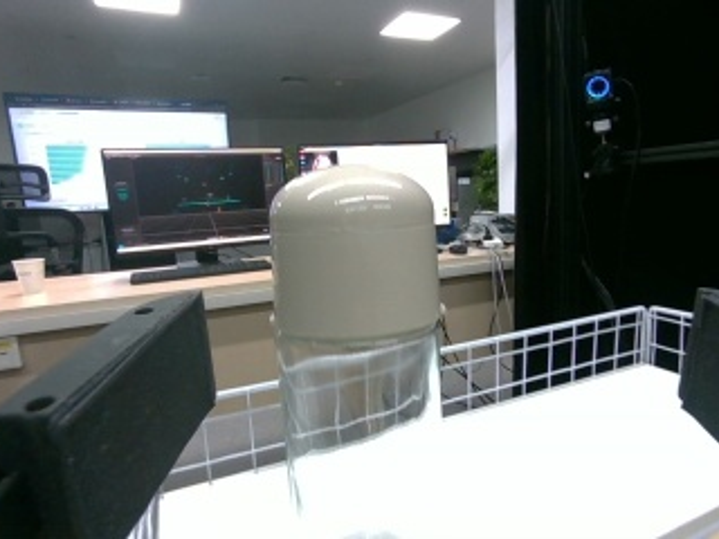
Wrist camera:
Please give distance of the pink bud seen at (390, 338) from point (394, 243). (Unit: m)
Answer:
I can't answer that: there isn't a pink bud in the photo.
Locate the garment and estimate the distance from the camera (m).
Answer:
This photo doesn't show any garment.
Compute the norm of the vector from point (578, 72) to point (216, 313). (Unit: m)
Answer:
1.22m
Where in the image can you see a bottle?
Answer:
(351, 281)
